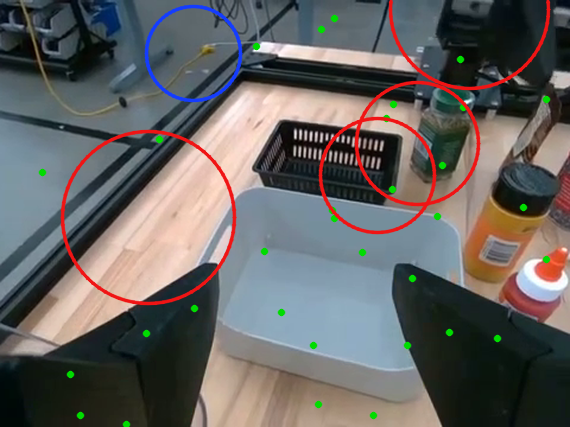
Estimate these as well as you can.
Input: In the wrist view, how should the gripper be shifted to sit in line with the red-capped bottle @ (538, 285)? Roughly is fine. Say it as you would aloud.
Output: Right by one hundred seventy millimetres, down by seventy-seven millimetres.
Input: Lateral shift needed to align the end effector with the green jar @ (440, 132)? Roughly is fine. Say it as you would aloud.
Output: Right by one hundred seventy-eight millimetres.
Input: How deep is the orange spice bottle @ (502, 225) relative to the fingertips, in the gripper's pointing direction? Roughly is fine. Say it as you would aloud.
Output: Two hundred eight millimetres.
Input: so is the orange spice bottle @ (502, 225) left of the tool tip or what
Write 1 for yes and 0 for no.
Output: 0
